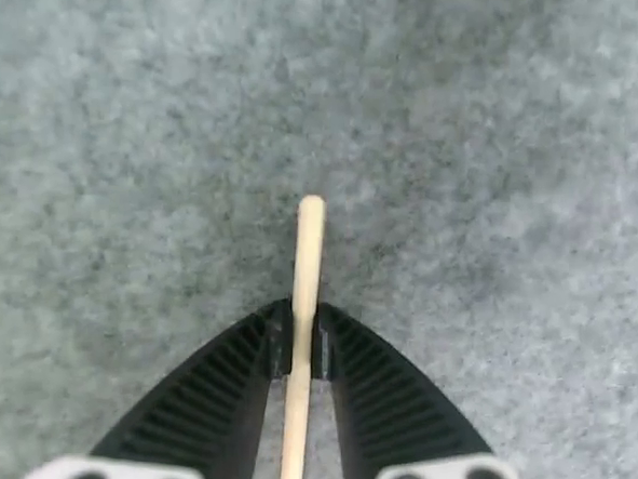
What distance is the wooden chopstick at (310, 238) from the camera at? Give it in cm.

12.9

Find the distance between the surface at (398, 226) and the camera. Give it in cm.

13.6

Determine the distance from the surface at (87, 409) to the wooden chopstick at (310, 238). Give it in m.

0.078

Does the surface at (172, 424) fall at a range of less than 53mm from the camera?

nope

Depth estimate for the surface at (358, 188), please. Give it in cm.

13.3

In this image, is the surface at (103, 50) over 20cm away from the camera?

nope

